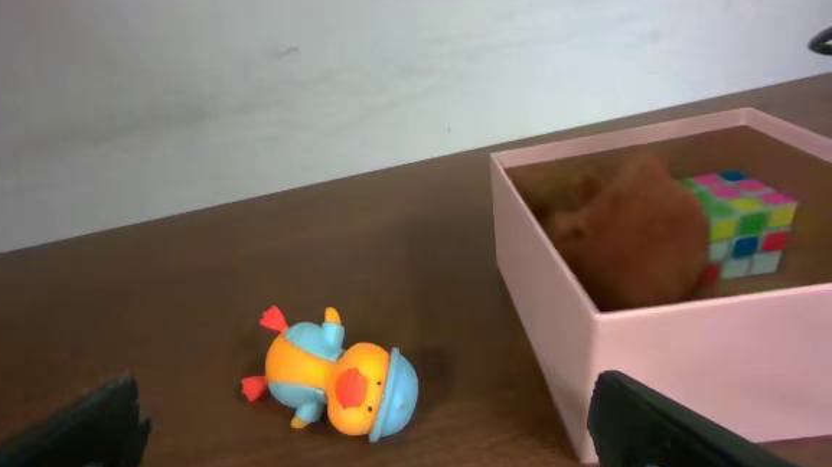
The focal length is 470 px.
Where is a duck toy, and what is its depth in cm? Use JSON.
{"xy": [356, 382], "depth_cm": 26.0}
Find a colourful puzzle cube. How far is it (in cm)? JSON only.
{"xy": [750, 211], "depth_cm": 30.3}
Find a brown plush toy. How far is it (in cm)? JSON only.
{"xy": [632, 238], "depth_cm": 28.3}
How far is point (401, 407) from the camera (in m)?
0.260
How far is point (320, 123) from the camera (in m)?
0.581
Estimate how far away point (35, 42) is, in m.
0.506
